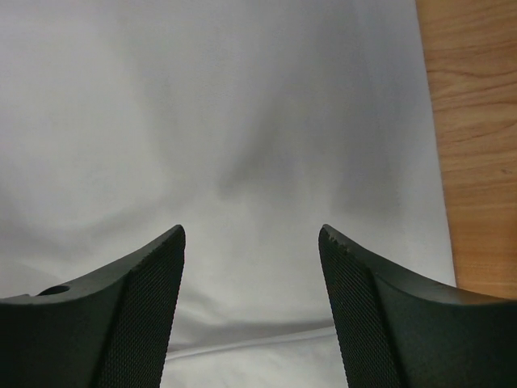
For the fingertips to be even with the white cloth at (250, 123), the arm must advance 0.045 m.
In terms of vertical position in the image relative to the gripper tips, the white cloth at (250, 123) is further up.
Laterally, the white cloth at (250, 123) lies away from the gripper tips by 0.001 m to the left.
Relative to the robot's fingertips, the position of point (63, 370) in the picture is lower.
